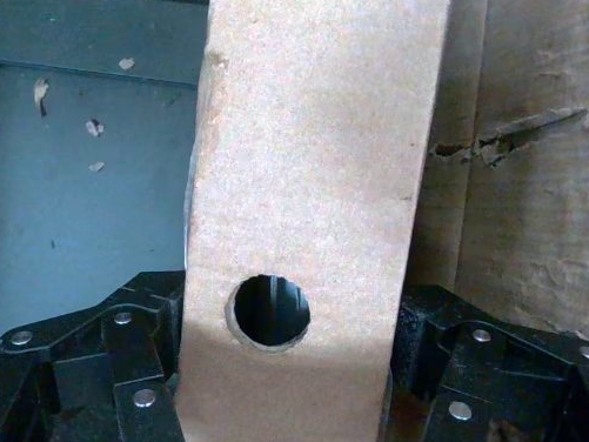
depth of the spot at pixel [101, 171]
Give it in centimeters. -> approximately 26.2 centimeters
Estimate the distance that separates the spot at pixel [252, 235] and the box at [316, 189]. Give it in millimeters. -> approximately 19 millimeters
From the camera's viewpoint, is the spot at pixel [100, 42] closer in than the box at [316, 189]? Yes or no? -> no
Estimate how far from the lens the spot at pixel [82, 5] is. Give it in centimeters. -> approximately 24.3 centimeters
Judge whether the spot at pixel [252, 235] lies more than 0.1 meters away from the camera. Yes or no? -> yes
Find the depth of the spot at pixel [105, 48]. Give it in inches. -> approximately 9.7 inches
